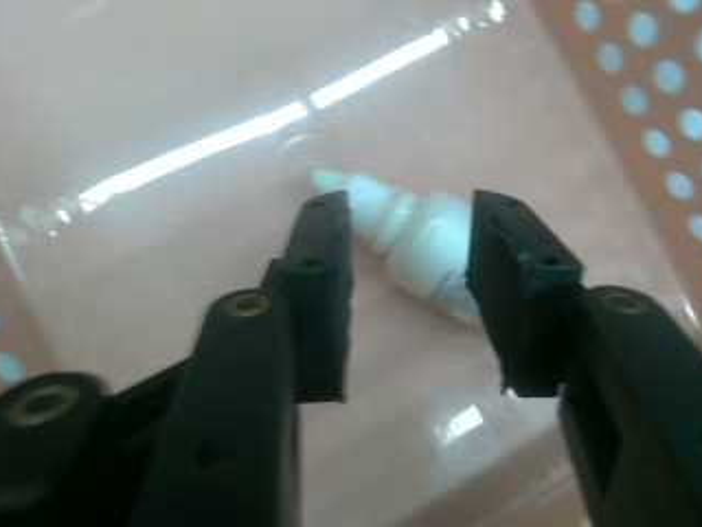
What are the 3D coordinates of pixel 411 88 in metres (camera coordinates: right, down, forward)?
(0.021, -0.059, 0.161)

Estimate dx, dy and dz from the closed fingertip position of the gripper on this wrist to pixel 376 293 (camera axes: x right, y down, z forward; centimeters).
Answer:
(-0.4, 1.4, 5.0)

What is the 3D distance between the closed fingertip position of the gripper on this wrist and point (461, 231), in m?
0.030

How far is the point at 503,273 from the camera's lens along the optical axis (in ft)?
0.290

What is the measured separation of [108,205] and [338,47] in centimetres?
9.1

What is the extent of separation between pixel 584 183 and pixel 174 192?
5.42 inches

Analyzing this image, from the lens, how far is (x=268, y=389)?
6.2cm

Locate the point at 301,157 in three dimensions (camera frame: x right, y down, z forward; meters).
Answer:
(-0.016, -0.035, 0.159)

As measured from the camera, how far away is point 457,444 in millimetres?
154

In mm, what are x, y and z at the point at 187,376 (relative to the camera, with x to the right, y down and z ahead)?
(-22, 15, 65)

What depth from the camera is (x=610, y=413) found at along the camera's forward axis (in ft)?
0.209

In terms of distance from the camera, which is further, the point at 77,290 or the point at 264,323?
the point at 77,290

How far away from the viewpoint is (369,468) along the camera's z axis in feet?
0.503

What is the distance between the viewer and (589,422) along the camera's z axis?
7.0 centimetres

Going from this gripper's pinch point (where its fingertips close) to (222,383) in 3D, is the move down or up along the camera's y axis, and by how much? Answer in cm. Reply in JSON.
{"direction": "down", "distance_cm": 2.0}

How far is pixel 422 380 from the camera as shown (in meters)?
0.155

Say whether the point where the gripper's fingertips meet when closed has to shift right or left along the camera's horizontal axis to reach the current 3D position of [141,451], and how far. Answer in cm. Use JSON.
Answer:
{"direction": "left", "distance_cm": 4.1}

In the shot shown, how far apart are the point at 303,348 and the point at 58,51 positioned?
0.462 feet

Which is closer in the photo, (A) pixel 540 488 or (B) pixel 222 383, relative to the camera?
(B) pixel 222 383

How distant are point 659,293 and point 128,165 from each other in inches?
7.22

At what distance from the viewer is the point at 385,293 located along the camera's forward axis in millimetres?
157

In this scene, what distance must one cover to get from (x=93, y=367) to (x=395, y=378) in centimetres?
9.5

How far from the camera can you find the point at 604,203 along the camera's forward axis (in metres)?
0.159

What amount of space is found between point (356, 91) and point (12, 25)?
11.2 centimetres
